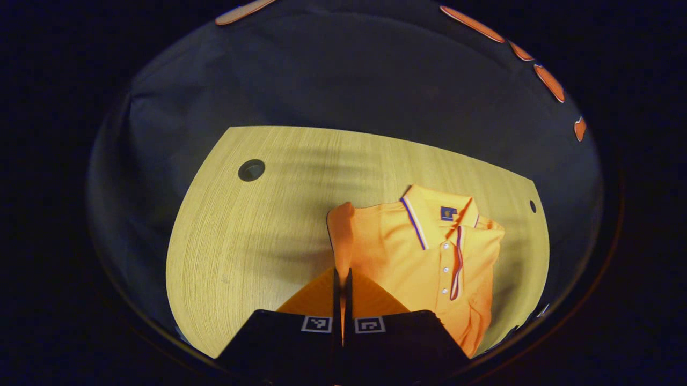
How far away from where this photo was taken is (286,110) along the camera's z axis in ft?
1.114

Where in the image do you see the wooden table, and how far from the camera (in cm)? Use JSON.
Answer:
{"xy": [257, 236], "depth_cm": 25.4}

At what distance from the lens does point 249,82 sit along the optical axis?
0.846 feet

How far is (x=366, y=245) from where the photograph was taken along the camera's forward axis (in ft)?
0.844

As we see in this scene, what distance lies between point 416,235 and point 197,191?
1.508 feet

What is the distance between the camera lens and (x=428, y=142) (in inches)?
15.37

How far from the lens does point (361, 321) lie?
63 mm

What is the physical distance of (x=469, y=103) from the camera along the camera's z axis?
9.92 inches

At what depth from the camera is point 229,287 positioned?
20.1 centimetres

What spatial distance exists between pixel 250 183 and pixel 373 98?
12.51 inches

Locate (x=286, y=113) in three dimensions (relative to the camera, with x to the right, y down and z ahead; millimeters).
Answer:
(-135, -225, 350)

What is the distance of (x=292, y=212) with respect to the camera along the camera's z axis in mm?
281

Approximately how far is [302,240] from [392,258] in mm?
147

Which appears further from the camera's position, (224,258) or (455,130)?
(455,130)

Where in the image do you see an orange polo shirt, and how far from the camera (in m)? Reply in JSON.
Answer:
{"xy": [429, 262], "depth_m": 0.244}

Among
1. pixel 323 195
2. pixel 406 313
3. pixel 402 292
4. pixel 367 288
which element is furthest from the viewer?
pixel 323 195

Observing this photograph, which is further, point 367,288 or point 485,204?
point 485,204

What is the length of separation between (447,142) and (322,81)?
0.356 m

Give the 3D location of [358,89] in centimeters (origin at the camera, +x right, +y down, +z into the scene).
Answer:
(3.0, -24.5, 28.2)
